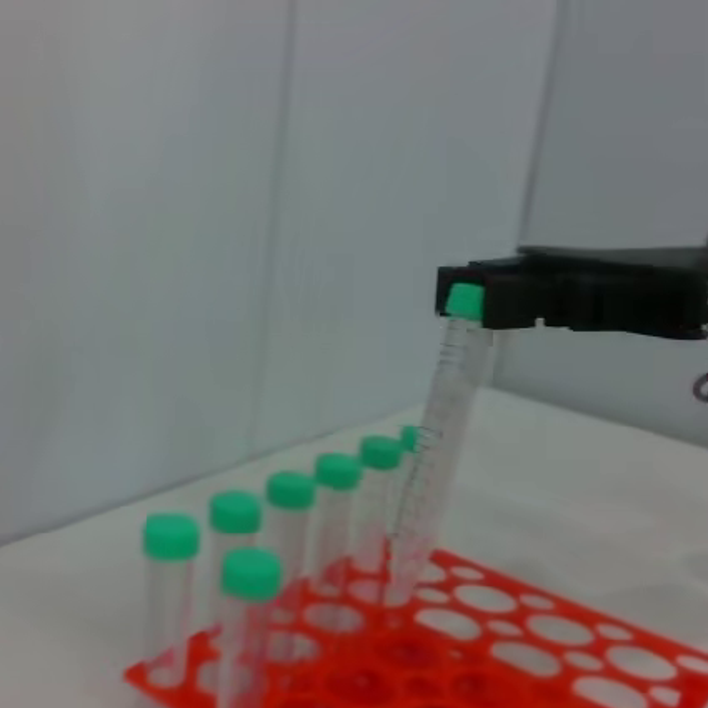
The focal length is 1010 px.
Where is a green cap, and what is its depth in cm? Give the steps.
Location: (250, 570)
Edge pixels: (222, 575), (280, 575)
Size in pixels = 280 - 222 = 58 px
Real size: about 2.0 cm
Distance from the camera = focal length * real size / size in pixels = 1010 * 2.0 / 58 = 34.8 cm
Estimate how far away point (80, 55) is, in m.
0.528
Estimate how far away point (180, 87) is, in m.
0.586
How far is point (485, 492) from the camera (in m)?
0.746
